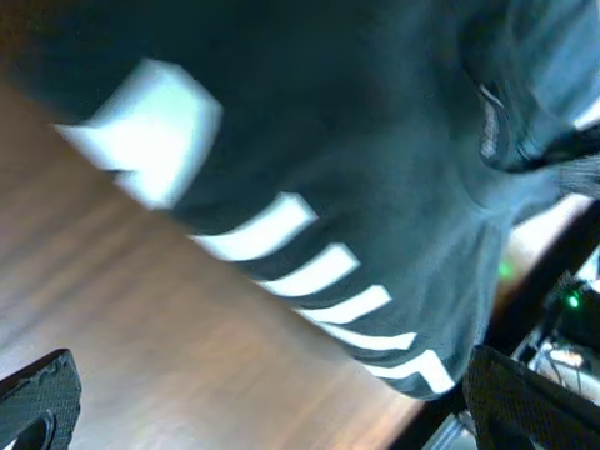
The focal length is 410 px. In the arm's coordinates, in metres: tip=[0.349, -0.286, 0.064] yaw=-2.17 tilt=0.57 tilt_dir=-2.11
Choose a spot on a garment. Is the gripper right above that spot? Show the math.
Garment: at (294, 200)
Going straight down, the gripper lands at: (167, 246)
Offset right in the image ≈ 0.028 m
Offset up in the image ≈ 0.026 m
Image right, in the arm's axes = (cos(yaw), sin(yaw)) = (cos(-2.17), sin(-2.17)) = (-0.564, -0.826)
Image up, in the arm's axes = (-sin(yaw), cos(yaw)) = (0.826, -0.564)
Move = offset right × image right + offset up × image up = 0.028 × (-0.564, -0.826) + 0.026 × (0.826, -0.564) = (0.006, -0.038) m
New position = tip + move = (0.349, -0.286) + (0.006, -0.038) = (0.355, -0.324) m
Distance to move = √(0.006² + (-0.038)²) = 0.038 m
Lined up (within 0.02 m)? 0.038 ≥ 0.02, so no
